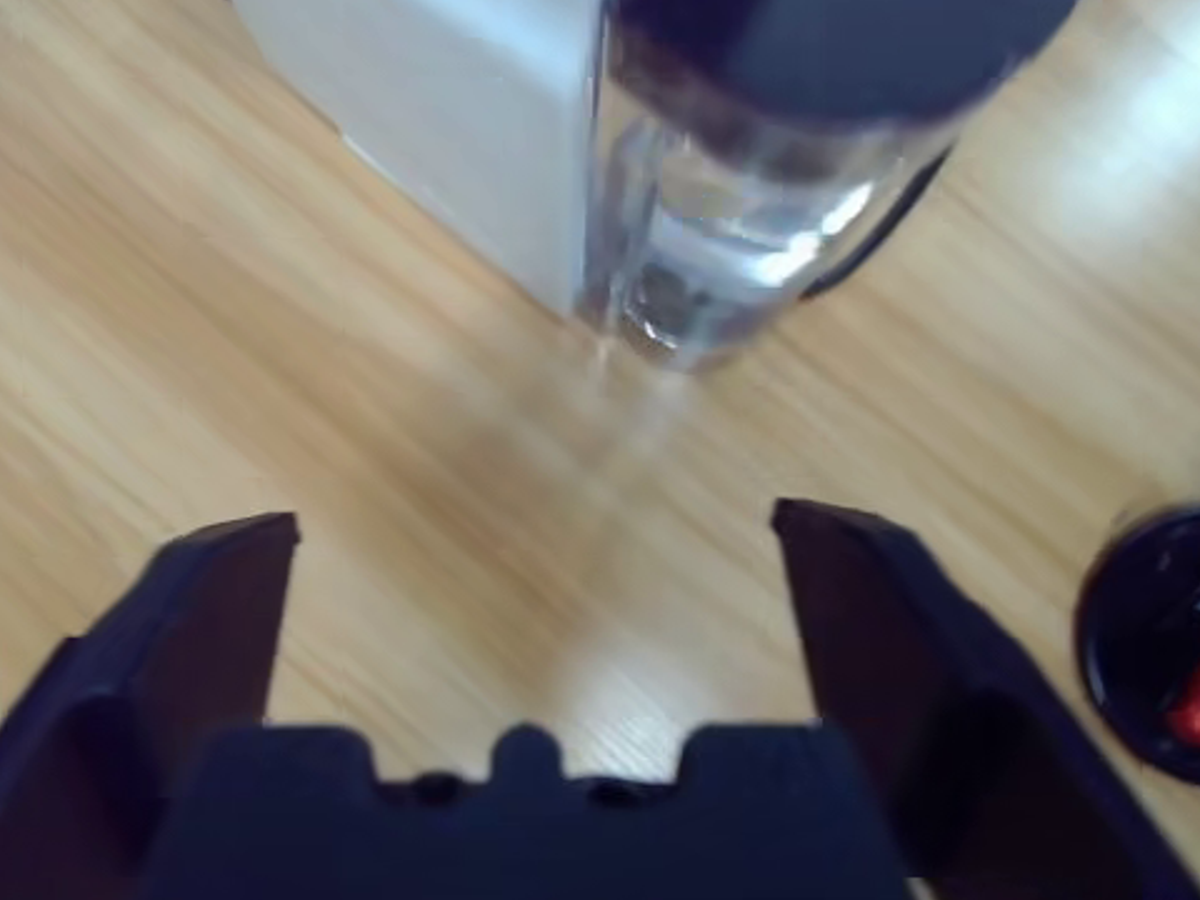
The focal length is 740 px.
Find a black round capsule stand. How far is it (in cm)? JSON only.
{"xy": [1196, 643], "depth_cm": 27.7}
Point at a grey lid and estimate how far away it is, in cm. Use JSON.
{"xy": [801, 121], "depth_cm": 13.8}
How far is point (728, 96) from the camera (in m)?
0.141
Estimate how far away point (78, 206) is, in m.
0.318
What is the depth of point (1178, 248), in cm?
29.6
